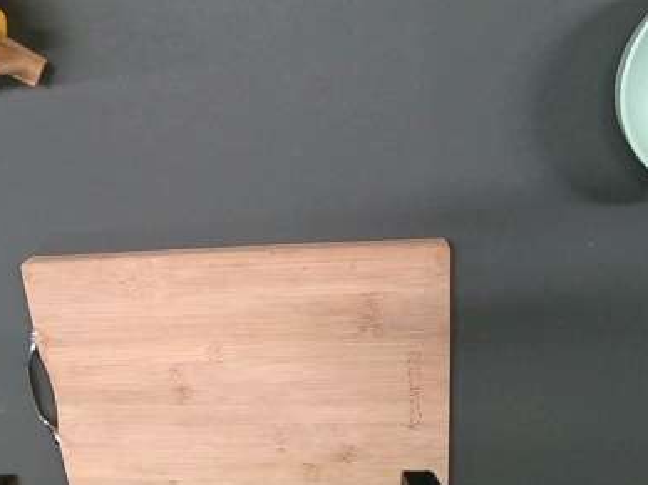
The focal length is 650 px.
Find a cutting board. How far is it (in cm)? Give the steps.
Position in the image: (258, 378)
Opposite edges: (54, 392), (449, 376)
Size in pixels = sqrt((449 - 54)^2 + (392 - 376)^2) = 395 px
Actual size ≈ 32.4 cm
Depth = focal length * actual size / size in pixels = 650 * 32.4 / 395 = 53.3 cm
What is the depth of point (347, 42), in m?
0.44
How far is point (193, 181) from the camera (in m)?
0.49
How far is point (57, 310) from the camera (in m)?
0.52
